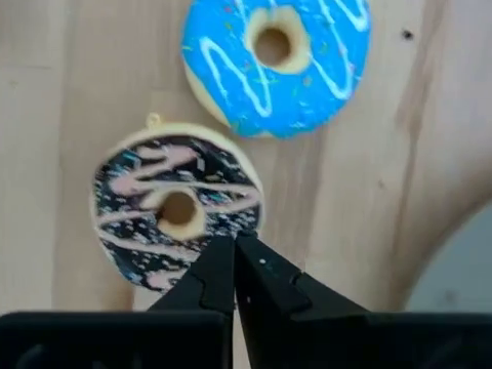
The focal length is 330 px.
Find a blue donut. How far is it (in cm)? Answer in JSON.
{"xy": [271, 100], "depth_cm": 14.2}
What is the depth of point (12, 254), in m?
0.183
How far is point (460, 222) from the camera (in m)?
0.171
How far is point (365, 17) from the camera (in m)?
0.137
